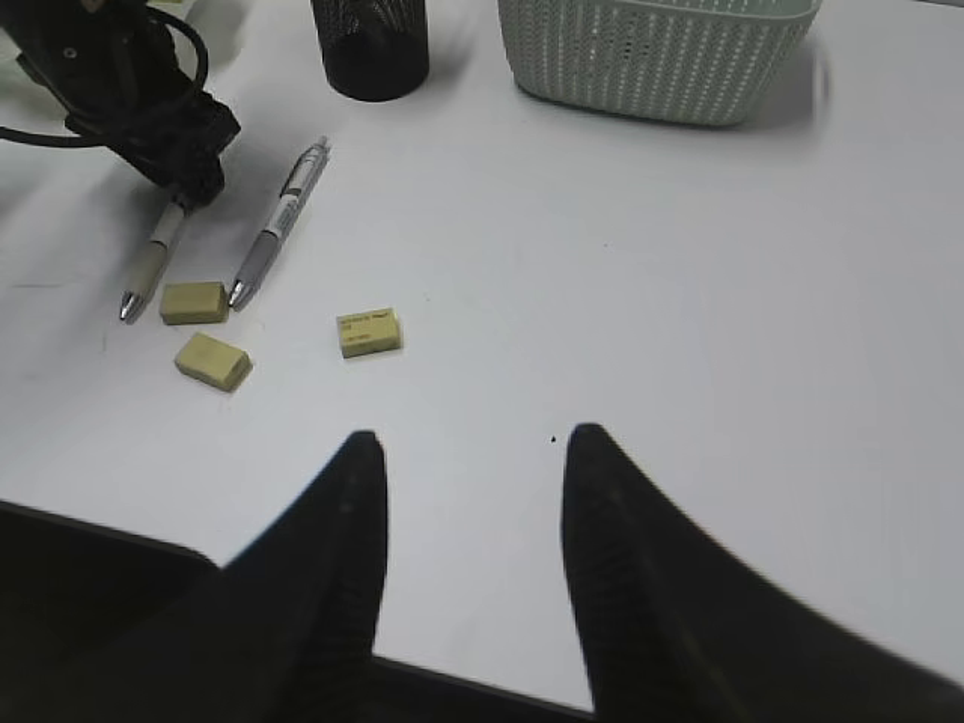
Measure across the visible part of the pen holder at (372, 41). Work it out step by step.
Physical span ≈ 7.0 cm
Edge pixels: (323, 51), (427, 51)
Span in pixels = 427 − 323 = 104 px
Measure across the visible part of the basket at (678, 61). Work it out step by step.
Physical span ≈ 17.2 cm
Edge pixels: (509, 62), (782, 62)
Span in pixels = 782 − 509 = 273 px
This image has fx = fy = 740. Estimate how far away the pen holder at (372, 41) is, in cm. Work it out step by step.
Depth = focal length × physical span / span in pixels = 740 × 7.0 / 104 = 49.8 cm
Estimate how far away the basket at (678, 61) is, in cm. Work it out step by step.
Depth = focal length × physical span / span in pixels = 740 × 17.2 / 273 = 46.6 cm
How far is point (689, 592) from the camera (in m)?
0.075
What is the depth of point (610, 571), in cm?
9.2
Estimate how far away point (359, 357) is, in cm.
39.4
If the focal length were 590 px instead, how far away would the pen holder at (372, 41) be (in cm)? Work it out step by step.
Depth = focal length × physical span / span in pixels = 590 × 7.0 / 104 = 39.7 cm
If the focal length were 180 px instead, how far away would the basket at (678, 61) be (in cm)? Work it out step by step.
Depth = focal length × physical span / span in pixels = 180 × 17.2 / 273 = 11.3 cm
